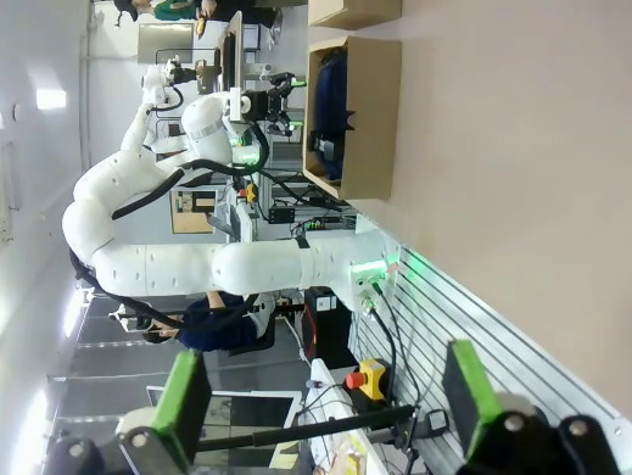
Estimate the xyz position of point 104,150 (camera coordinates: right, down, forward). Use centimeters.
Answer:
(-276.4, -114.7, 518.5)

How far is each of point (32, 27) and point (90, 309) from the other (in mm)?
3137

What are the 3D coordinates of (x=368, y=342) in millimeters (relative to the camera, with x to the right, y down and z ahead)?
(137, 273, 1108)

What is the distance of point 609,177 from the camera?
29.6 cm

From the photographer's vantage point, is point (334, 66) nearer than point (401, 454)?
Yes

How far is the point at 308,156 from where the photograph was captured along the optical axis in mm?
801

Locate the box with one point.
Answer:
[356, 116]

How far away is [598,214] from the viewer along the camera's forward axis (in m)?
0.310

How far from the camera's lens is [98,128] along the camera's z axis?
16.618 ft

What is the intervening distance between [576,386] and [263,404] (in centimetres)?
71.1

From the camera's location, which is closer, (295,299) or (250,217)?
(250,217)

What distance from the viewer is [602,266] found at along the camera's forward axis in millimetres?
309

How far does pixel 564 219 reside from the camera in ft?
1.143

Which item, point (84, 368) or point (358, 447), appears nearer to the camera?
point (358, 447)

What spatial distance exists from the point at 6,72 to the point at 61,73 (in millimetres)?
1346

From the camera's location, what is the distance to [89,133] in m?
5.042

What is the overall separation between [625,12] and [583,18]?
46mm

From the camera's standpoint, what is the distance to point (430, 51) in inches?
20.73
